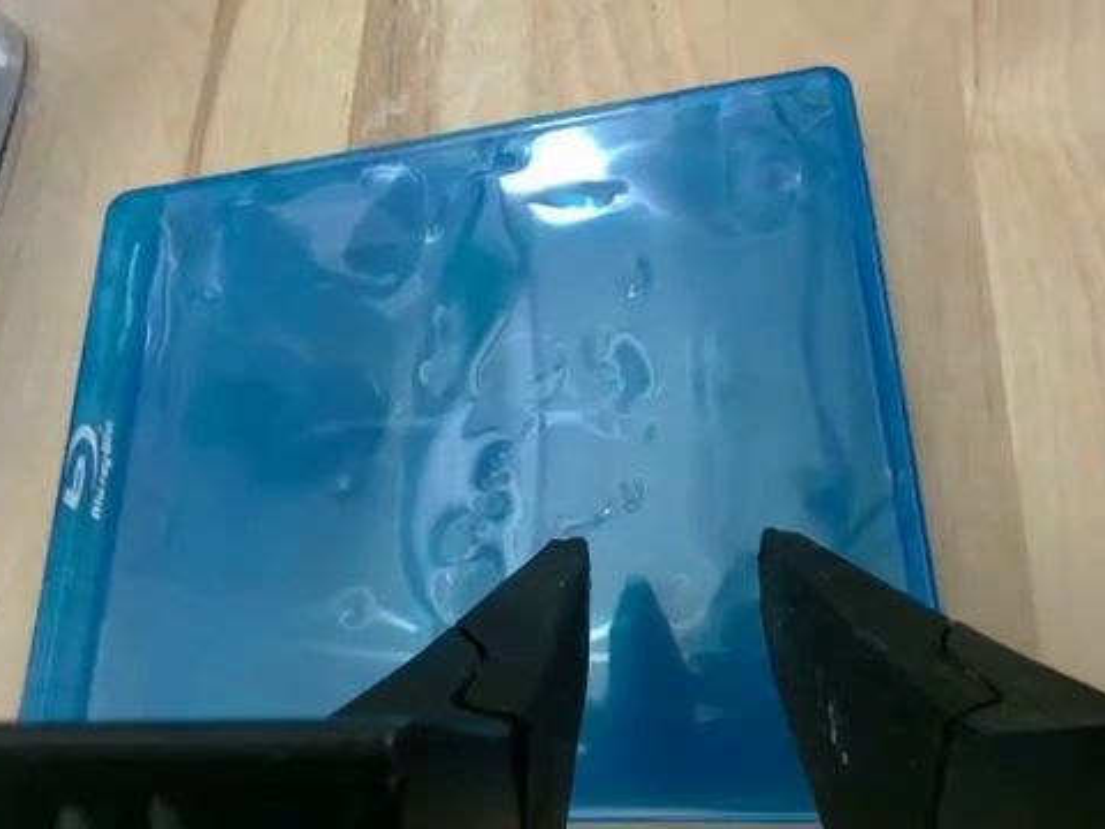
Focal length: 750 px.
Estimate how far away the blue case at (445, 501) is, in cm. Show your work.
Physical size ≈ 17.0 cm
Edge pixels: (49, 566), (905, 427)
Size in the image = √((905 − 49)² + (566 − 427)²) = 867 px
Depth = focal length × physical size / size in the image = 750 × 17.0 / 867 = 14.7 cm
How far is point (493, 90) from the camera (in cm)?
17.6
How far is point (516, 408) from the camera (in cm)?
14.2
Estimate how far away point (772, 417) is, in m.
0.132
